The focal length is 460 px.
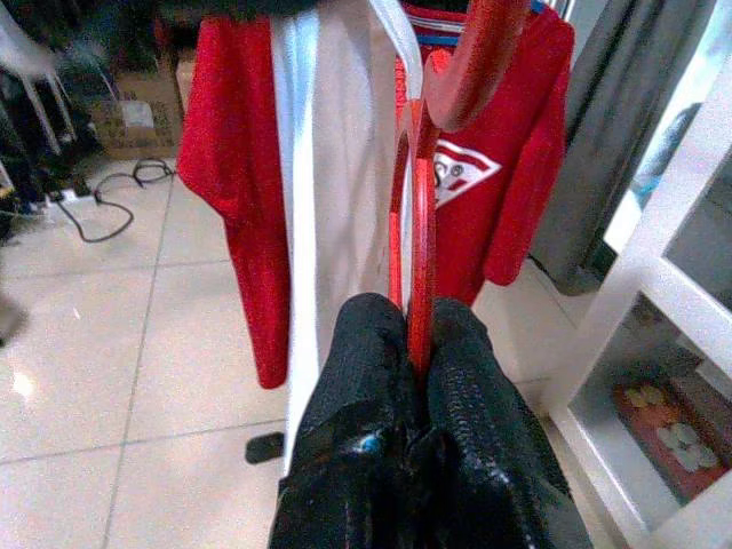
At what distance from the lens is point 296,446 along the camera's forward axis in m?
0.064

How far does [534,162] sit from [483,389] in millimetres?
543

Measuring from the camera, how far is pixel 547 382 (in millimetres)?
1047

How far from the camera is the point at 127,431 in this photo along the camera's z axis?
91.2cm

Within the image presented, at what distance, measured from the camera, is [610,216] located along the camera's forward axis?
1.116 m

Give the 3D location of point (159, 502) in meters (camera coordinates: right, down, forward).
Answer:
(-0.364, 0.412, 0.818)

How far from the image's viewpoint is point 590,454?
86.1 centimetres

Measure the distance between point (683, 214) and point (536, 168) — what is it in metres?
0.227

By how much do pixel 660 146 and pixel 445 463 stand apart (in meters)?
1.307

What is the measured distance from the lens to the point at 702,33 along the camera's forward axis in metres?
0.890

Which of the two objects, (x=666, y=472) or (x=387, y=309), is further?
(x=666, y=472)

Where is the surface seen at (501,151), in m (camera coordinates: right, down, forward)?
(0.166, -0.145, 0.555)

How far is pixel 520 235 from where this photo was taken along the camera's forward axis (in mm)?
614

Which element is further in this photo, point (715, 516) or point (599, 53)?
point (599, 53)

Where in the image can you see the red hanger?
[418, 219]

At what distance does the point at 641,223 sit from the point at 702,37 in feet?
1.728

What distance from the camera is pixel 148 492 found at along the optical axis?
83.0cm
